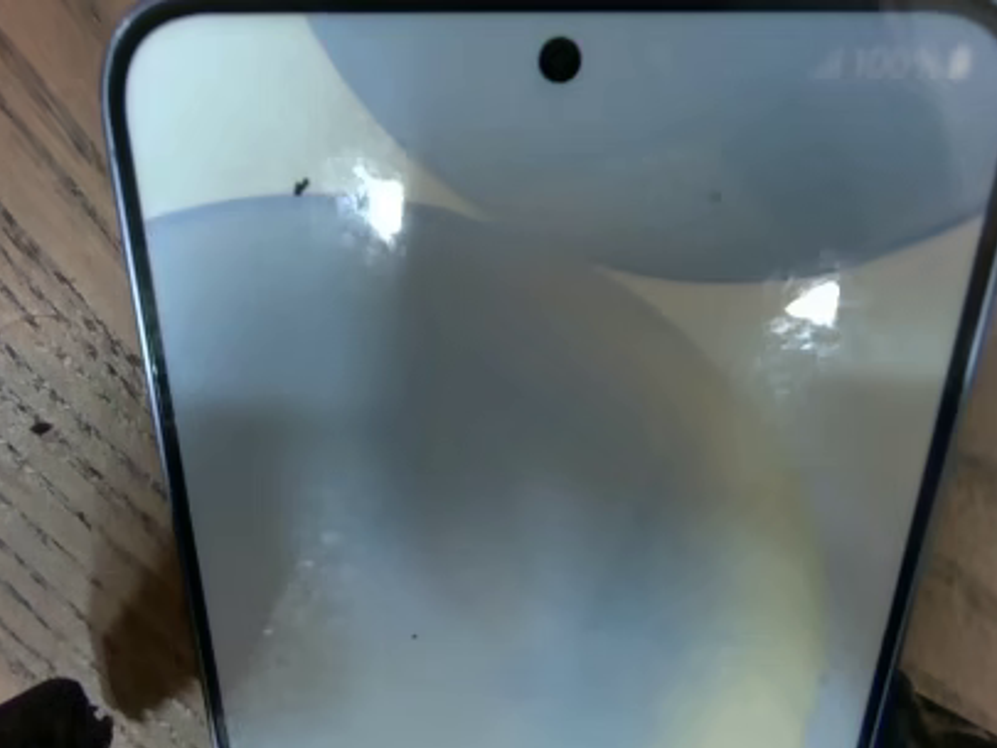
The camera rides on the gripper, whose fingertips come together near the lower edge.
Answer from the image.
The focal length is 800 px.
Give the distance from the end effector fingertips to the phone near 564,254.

0.057 meters

